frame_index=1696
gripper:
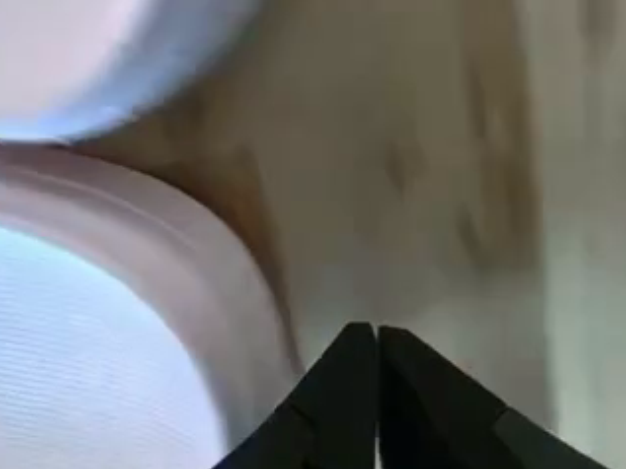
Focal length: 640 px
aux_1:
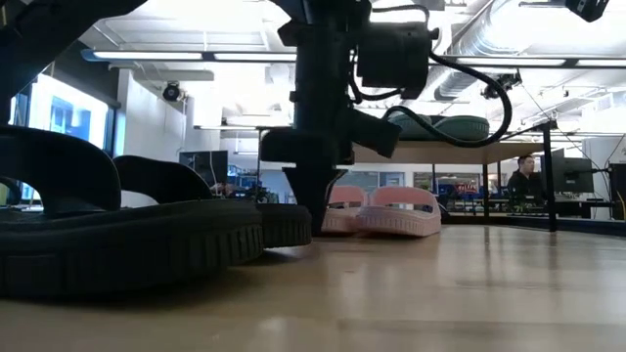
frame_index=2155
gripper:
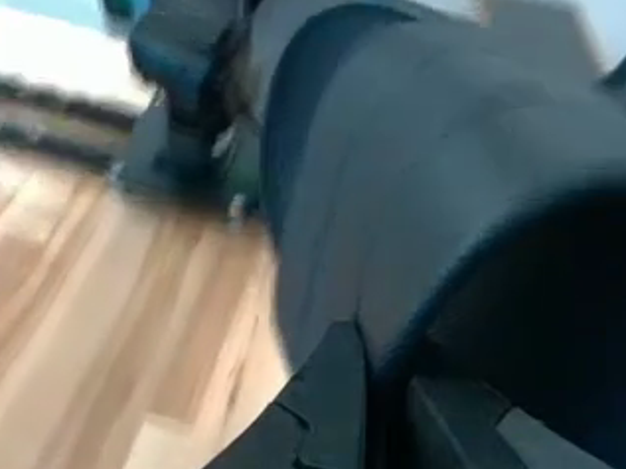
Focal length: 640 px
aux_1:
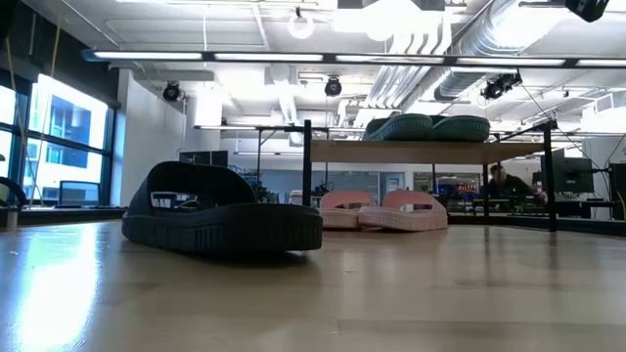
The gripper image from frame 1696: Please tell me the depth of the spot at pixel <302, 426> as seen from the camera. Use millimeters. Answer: Approx. 69 mm
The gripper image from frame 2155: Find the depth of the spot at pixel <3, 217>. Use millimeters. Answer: Approx. 523 mm
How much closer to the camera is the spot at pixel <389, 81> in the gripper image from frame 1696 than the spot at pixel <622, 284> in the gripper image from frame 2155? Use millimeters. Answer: 41 mm
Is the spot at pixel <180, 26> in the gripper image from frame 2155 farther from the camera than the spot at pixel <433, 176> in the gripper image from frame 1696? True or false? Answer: True
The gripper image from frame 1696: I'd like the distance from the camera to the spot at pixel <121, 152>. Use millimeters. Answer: Approx. 105 mm
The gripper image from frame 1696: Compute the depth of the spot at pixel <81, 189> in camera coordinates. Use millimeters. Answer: Approx. 101 mm
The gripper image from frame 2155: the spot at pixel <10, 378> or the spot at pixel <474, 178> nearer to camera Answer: The spot at pixel <474, 178>
